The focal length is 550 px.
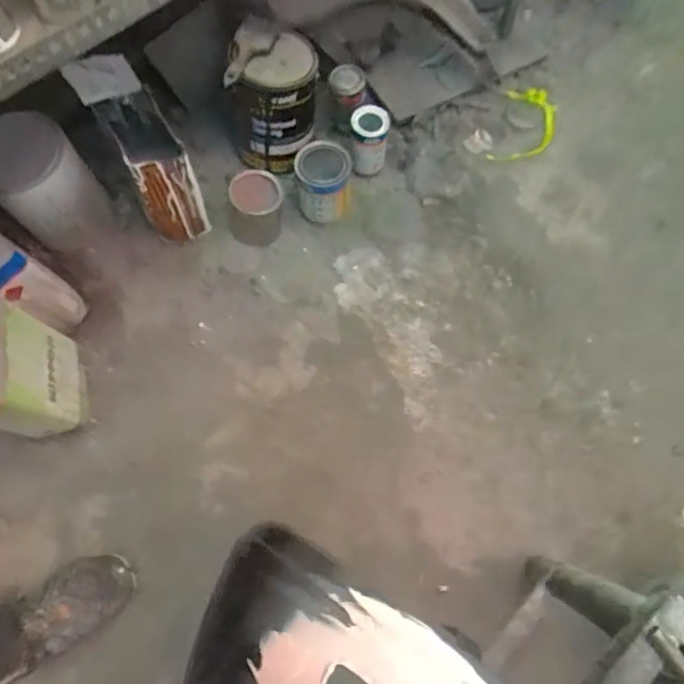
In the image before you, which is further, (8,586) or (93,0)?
(8,586)

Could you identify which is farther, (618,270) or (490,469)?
(618,270)

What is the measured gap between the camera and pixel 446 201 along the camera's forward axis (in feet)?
3.837

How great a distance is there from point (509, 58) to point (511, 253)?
50.1 cm

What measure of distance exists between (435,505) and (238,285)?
540 mm

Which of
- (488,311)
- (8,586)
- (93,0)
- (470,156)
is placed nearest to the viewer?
(93,0)

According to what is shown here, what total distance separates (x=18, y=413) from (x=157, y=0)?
0.571 meters

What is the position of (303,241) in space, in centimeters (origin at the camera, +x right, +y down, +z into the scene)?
(-7.6, -20.0, 109.5)

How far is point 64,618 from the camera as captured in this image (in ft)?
2.682

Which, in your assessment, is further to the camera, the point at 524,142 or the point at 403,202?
the point at 524,142

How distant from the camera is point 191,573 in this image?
88.6 centimetres

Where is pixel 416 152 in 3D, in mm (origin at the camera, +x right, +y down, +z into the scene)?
(165, -421, 1231)

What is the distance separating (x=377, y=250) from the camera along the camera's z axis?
1.091m

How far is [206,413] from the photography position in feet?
3.283

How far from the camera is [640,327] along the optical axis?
1.107 m

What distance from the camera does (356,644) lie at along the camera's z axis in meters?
0.311

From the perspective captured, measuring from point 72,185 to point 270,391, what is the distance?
52.2cm

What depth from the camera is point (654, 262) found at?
3.783 ft

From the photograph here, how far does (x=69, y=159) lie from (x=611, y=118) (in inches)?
48.06

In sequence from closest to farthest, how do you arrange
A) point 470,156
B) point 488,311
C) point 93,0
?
point 93,0
point 488,311
point 470,156

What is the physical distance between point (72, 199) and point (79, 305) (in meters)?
0.199

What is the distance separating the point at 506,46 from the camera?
1.313 m

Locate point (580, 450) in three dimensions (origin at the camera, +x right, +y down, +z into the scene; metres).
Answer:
(0.432, 0.197, 1.003)
